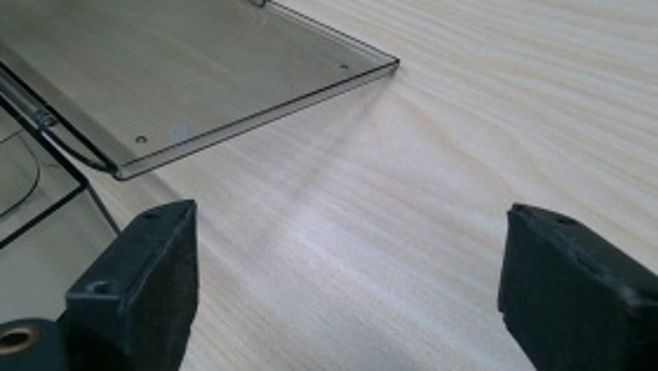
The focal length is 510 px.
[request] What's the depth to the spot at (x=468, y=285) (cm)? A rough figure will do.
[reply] The spot at (x=468, y=285) has a depth from the camera of 15 cm.
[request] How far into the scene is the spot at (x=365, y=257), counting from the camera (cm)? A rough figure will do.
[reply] Along the camera's viewing axis, the spot at (x=365, y=257) is 15 cm out.
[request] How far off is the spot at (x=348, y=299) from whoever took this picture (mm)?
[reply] The spot at (x=348, y=299) has a depth from the camera of 146 mm.
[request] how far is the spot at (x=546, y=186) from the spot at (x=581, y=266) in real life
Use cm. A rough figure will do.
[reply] The spot at (x=546, y=186) lies at a distance from the spot at (x=581, y=266) of about 10 cm.
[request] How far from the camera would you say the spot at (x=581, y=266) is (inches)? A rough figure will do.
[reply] The distance between the lens and the spot at (x=581, y=266) is 3 in.
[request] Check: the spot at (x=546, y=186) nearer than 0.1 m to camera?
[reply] no
